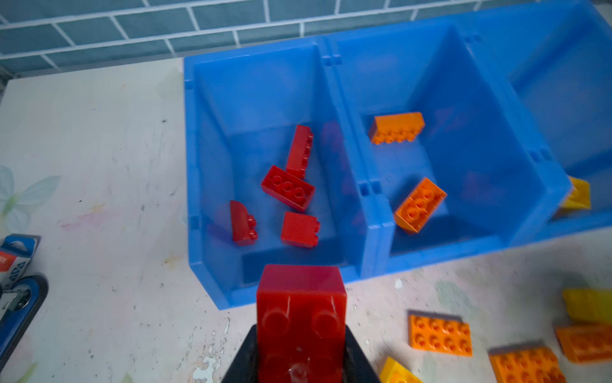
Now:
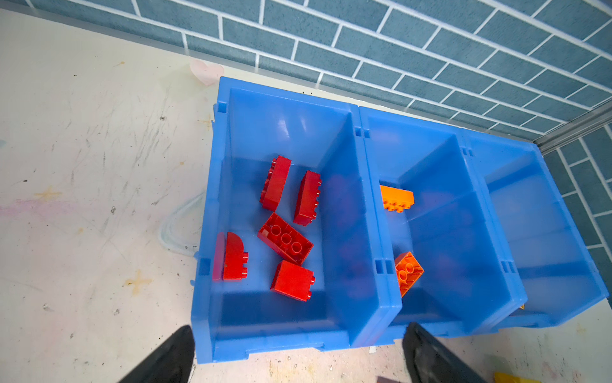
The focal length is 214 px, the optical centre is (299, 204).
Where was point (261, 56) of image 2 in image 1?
[238, 31]
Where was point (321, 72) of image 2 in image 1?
[301, 22]
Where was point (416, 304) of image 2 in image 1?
[445, 233]
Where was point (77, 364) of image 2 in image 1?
[142, 328]
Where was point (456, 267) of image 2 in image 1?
[480, 178]
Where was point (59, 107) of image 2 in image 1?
[89, 138]
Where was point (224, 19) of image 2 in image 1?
[193, 8]
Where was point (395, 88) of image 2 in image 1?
[388, 5]
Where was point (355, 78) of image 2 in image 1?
[338, 13]
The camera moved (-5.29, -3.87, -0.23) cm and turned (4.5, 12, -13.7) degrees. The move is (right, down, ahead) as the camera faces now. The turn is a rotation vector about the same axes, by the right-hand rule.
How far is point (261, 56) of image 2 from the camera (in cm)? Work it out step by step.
In image 1: (238, 31)
Lens distortion: small, but non-square pixels can throw off triangulation
Estimated depth ≈ 39.4 cm
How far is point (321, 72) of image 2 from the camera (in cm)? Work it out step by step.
In image 1: (301, 22)
Lens distortion: small, but non-square pixels can throw off triangulation
Estimated depth ≈ 41.5 cm
